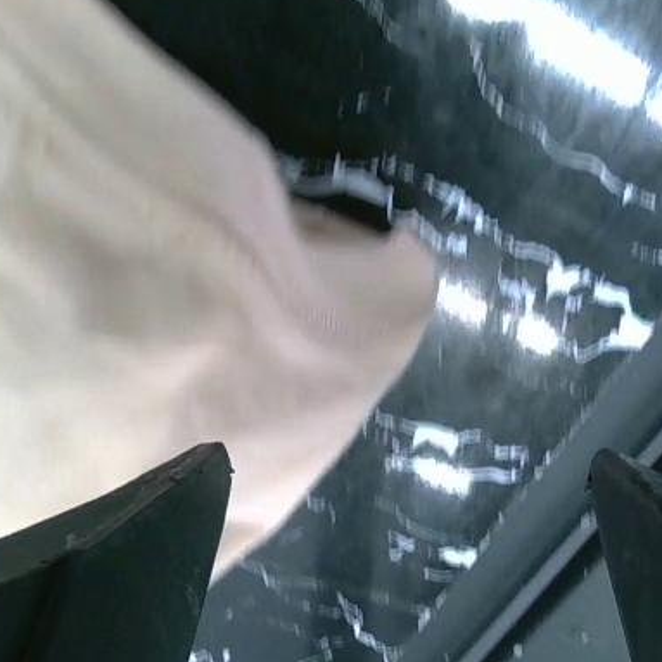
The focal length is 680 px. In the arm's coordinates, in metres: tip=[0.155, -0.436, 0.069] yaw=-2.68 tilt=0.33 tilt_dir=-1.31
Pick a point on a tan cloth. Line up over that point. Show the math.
Tan cloth: at (101, 286)
Where the gripper would land: (403, 355)
Error right in the picture ≈ -0.078 m
Error up in the picture ≈ 0.021 m
Picture right, in the arm's axes = (cos(yaw), sin(yaw)) = (cos(-2.68), sin(-2.68)) = (-0.895, -0.445)
Picture up, in the arm's axes = (-sin(yaw), cos(yaw)) = (0.445, -0.895)
Move = error right × picture right + error up × picture up = -0.078 × (-0.895, -0.445) + 0.021 × (0.445, -0.895) = (0.079, 0.016) m
Target = tip + move = (0.155, -0.436) + (0.079, 0.016) = (0.234, -0.420) m
Length of the move = √(0.079² + 0.016²) = 0.081 m
Lined up to begin with (within 0.02 m)? 0.081 ≥ 0.02, so no
